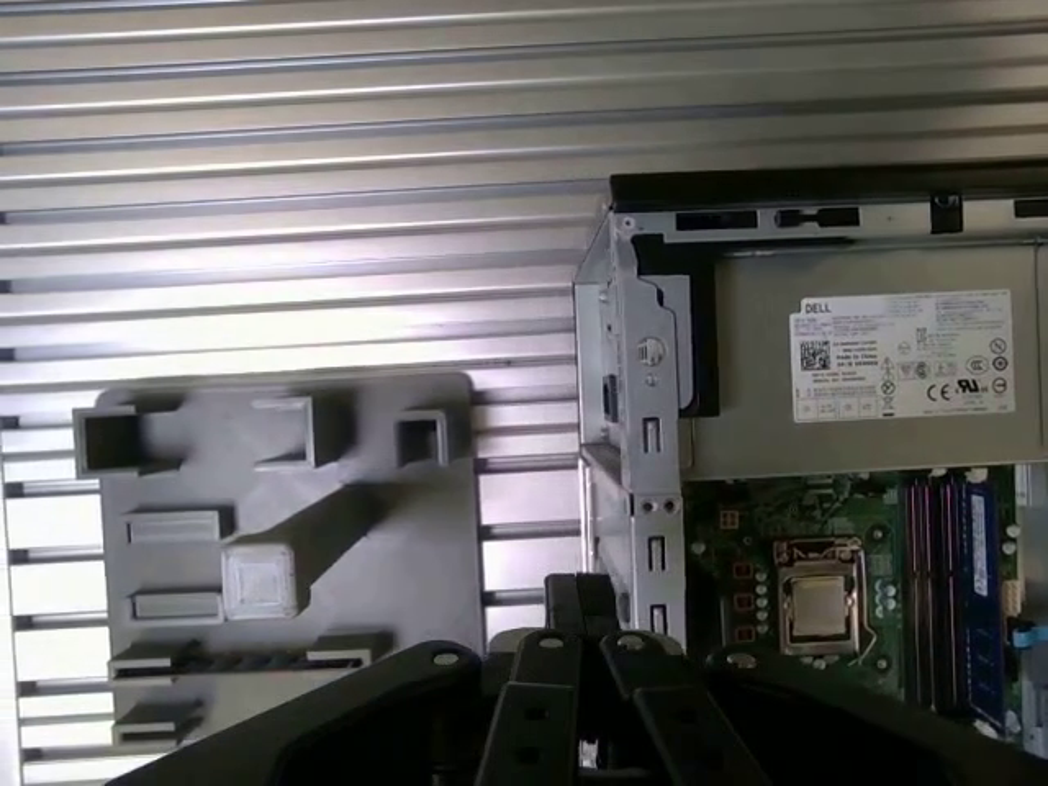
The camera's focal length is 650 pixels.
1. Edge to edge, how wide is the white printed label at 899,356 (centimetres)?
4.3
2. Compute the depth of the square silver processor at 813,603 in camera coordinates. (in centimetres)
36.1
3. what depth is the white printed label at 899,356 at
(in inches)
8.7
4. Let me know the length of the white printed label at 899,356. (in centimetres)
7.7
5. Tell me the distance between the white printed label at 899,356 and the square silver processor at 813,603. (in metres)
0.194
